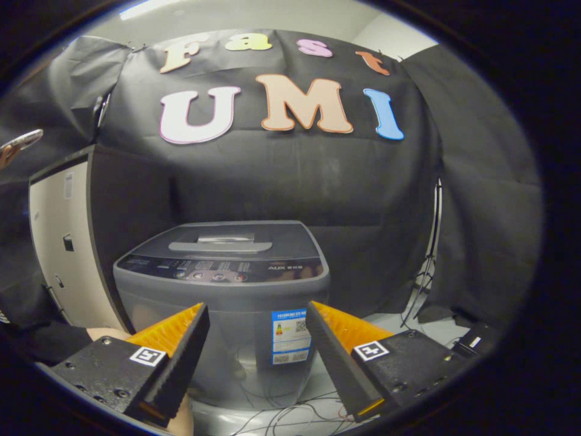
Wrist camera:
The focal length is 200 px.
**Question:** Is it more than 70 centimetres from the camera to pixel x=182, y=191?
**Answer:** No.

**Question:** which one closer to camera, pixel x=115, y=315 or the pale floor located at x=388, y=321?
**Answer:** pixel x=115, y=315

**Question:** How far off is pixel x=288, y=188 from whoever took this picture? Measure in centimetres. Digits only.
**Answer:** 50

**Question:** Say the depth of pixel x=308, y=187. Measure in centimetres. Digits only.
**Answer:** 50

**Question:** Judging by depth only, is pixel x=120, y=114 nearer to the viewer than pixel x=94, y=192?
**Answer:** No.

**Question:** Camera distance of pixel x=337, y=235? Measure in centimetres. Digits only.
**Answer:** 53

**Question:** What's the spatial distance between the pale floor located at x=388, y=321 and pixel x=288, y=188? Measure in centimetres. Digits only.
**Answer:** 75

